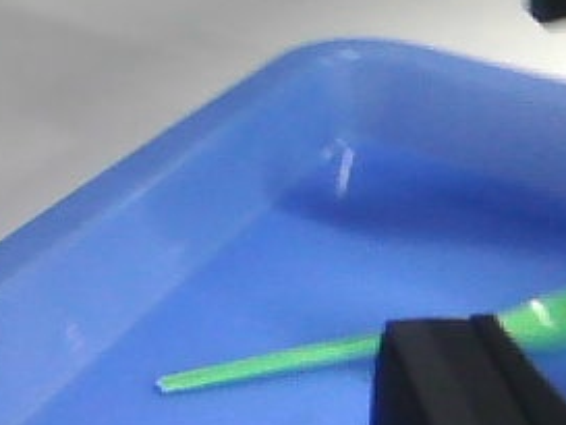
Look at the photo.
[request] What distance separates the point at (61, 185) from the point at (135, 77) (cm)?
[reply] The distance is about 8.2 centimeters.
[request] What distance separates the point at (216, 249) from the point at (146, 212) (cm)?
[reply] The distance is about 3.2 centimeters.
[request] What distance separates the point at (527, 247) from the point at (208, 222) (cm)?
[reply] The distance is about 9.1 centimeters.
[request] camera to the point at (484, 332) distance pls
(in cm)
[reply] About 11.1 centimeters from the camera.
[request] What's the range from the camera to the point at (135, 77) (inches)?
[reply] Maybe 15.2 inches.
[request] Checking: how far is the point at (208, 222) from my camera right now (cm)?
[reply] The point at (208, 222) sits about 29.2 centimeters away.
